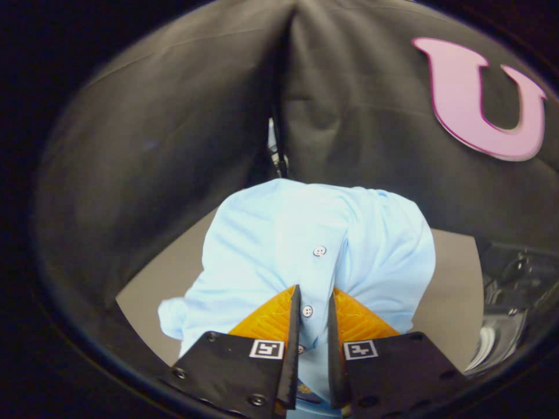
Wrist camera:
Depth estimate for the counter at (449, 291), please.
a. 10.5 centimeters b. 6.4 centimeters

a. 10.5 centimeters

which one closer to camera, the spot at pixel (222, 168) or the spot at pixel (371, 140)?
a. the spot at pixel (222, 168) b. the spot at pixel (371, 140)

a. the spot at pixel (222, 168)

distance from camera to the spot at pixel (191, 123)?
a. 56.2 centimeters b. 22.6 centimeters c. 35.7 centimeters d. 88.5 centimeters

b. 22.6 centimeters

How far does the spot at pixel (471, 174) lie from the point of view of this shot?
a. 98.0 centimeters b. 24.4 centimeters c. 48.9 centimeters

b. 24.4 centimeters

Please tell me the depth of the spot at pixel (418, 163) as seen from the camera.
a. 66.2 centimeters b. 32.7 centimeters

b. 32.7 centimeters

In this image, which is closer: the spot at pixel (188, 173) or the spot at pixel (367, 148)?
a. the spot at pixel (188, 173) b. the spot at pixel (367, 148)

a. the spot at pixel (188, 173)

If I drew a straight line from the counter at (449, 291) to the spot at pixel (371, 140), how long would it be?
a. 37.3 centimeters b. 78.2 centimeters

a. 37.3 centimeters

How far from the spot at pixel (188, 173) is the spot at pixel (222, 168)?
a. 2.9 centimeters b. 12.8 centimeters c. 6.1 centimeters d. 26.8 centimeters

c. 6.1 centimeters

